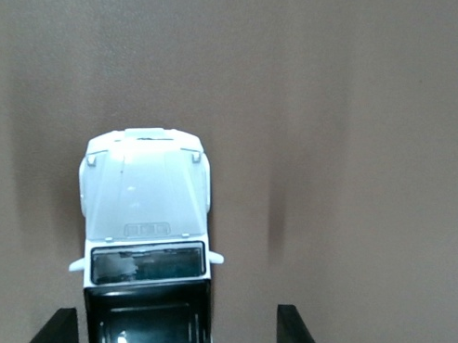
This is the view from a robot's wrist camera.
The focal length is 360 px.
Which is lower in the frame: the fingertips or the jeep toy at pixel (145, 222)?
the fingertips
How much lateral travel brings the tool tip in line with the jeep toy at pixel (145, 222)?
left by 11 millimetres
